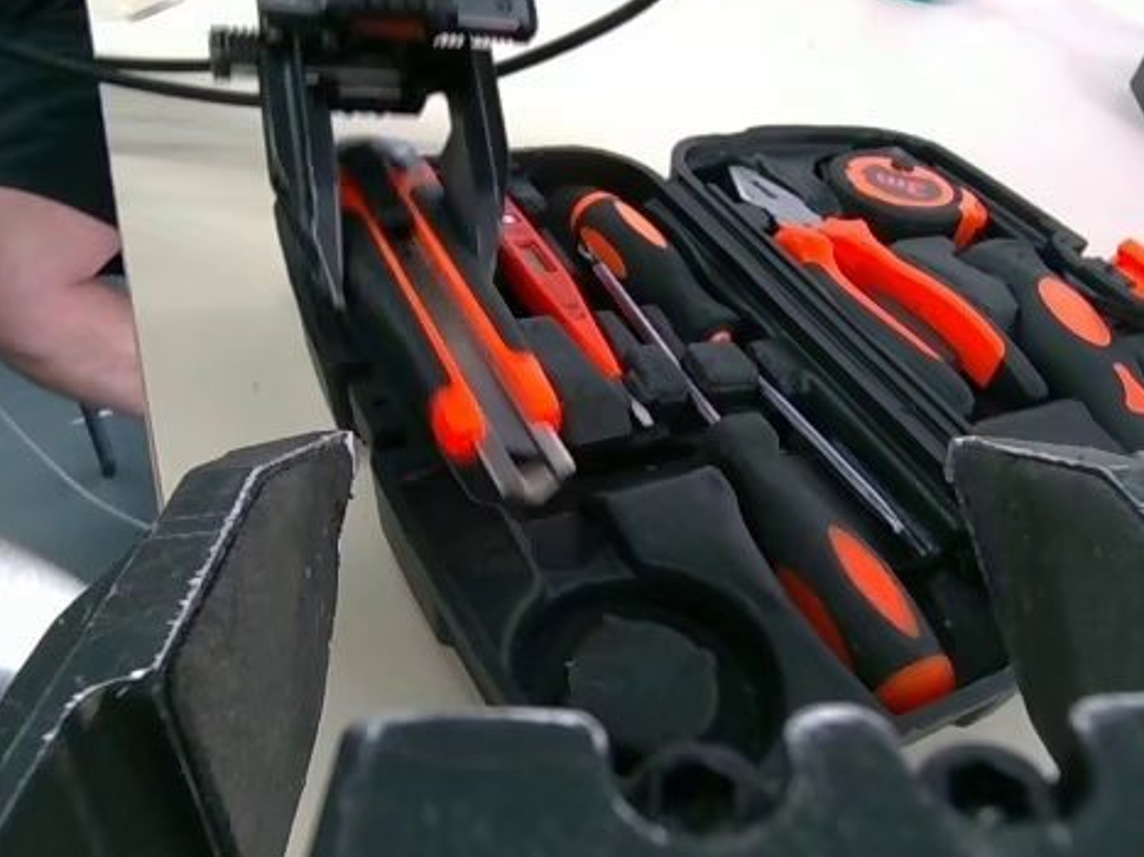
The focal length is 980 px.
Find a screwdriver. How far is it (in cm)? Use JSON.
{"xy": [843, 588], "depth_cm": 21.7}
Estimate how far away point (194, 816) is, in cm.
6.2
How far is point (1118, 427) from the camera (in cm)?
28.2
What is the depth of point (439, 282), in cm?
24.9
